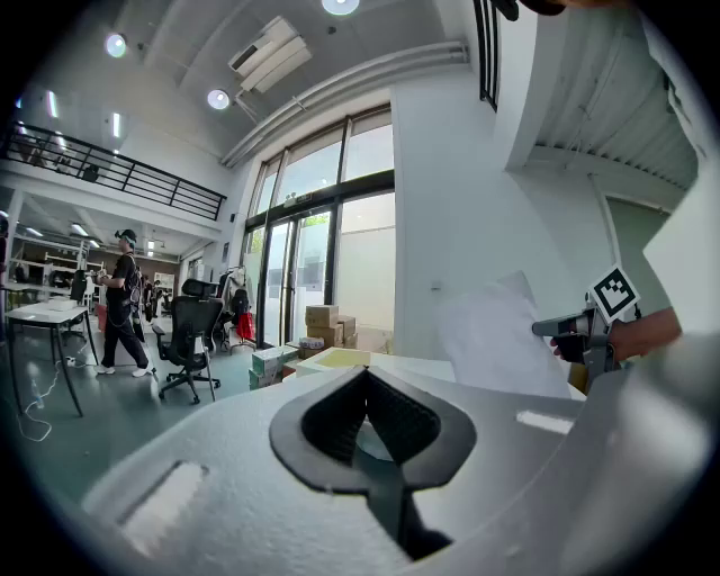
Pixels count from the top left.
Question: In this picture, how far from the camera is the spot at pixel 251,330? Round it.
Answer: 8 ft

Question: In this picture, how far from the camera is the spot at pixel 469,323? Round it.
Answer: 1 ft

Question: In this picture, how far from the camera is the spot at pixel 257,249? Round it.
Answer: 11 ft

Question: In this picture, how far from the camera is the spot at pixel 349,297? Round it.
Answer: 7 ft

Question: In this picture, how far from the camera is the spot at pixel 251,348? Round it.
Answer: 9 ft

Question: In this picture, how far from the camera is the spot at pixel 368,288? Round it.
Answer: 7 ft

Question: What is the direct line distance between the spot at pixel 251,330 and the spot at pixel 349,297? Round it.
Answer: 6 ft

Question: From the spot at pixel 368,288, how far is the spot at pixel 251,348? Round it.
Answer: 9 ft

